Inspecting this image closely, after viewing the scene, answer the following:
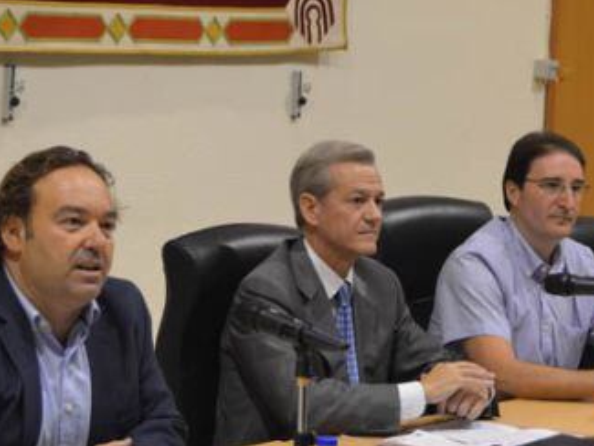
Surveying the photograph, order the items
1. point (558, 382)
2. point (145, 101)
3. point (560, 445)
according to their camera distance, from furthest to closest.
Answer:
point (145, 101) → point (558, 382) → point (560, 445)

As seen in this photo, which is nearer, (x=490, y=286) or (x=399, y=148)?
(x=490, y=286)

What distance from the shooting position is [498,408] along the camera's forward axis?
3302 millimetres

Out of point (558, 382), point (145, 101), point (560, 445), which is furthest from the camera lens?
point (145, 101)

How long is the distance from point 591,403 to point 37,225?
135 centimetres

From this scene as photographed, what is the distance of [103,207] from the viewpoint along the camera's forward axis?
2.66 m

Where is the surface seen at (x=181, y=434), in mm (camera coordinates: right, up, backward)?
(-197, -362, -2925)

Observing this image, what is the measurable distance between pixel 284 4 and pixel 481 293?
168 cm

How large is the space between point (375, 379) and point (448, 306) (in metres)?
0.34

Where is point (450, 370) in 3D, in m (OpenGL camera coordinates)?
(0.28, -0.27, -3.10)

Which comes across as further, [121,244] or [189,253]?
[121,244]

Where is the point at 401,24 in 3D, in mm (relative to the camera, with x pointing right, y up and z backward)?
(337, 640, -5496)

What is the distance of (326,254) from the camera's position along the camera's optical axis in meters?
3.29

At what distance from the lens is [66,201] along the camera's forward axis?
262 centimetres

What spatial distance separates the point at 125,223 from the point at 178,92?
0.41 meters

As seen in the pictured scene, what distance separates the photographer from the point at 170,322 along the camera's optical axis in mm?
3220

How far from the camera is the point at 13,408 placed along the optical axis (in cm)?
257

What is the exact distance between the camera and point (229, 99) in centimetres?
496

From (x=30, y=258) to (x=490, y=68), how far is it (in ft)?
11.3

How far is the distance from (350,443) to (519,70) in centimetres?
321

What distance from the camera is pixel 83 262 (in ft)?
8.49

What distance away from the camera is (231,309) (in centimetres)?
322

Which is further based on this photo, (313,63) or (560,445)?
(313,63)
